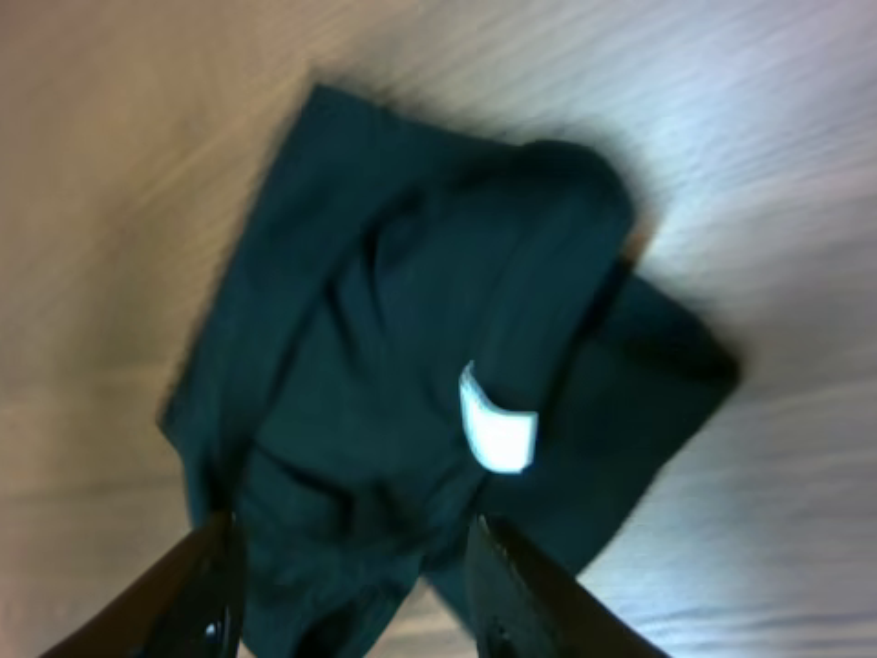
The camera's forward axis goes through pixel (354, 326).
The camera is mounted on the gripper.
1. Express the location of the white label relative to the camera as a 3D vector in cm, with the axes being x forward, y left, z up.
(20.3, -5.0, -3.6)
